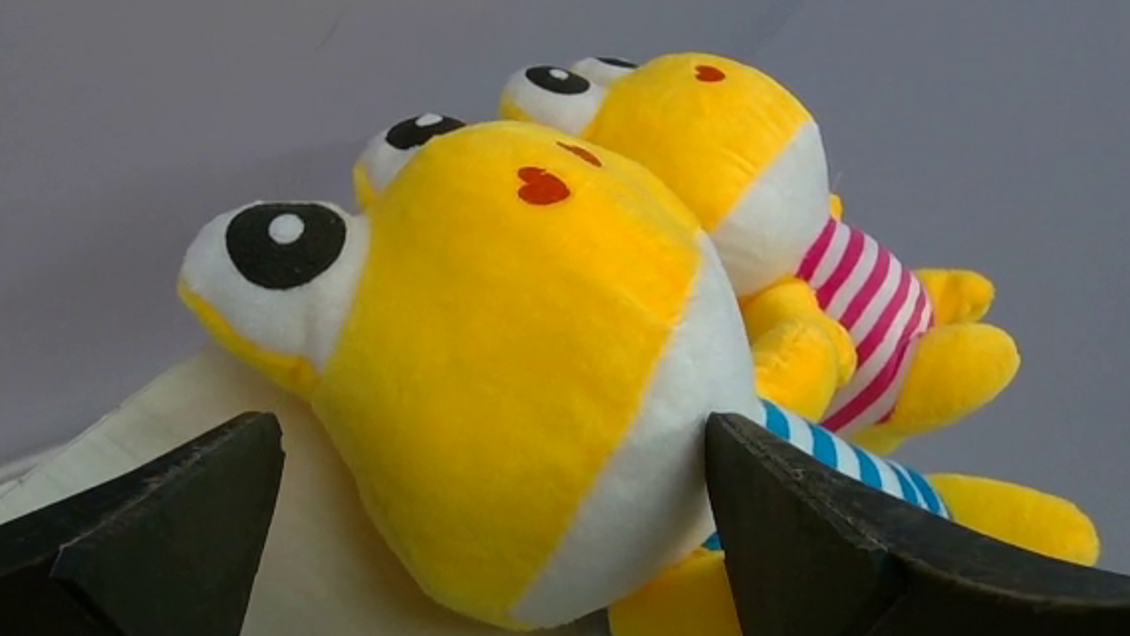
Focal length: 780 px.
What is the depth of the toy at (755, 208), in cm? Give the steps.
Real size ≈ 18.5 cm
Edge pixels: (599, 58), (968, 413)
Size in pixels = √((968 - 599)² + (413 - 58)²) = 512 px
Depth = focal length · real size / size in pixels = 780 · 18.5 / 512 = 28.2 cm
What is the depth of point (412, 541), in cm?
14.4
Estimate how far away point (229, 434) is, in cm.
12.7
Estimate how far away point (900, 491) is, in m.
0.174
